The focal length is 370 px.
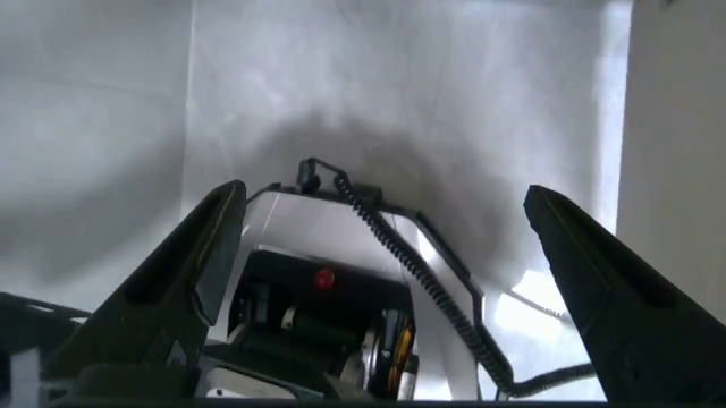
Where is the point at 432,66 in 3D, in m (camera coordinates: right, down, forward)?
(0.126, -0.246, 0.663)

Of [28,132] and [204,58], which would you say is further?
[204,58]

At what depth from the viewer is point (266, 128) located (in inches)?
30.58

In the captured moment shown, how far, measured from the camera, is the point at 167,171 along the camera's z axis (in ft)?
2.71

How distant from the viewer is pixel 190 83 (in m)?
0.80

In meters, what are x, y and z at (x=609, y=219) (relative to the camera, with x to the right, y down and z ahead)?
(0.425, 0.026, 0.636)

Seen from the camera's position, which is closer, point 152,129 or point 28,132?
point 28,132

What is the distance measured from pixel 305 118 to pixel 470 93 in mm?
318

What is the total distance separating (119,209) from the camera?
74.0 cm

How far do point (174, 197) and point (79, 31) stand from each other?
391mm

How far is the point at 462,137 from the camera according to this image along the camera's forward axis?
0.67 meters

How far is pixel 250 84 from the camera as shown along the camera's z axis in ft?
2.51

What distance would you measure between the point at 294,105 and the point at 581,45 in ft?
1.70

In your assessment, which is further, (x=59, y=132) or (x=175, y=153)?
(x=175, y=153)

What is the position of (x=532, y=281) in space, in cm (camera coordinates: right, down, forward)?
(32.0, 14.6, 69.7)

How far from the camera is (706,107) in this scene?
345 millimetres

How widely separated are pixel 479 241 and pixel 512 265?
75 mm

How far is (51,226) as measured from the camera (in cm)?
61.9

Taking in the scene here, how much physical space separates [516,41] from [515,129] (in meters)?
0.15

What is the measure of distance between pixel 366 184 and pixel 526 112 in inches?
12.44

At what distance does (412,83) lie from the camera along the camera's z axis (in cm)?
67.7
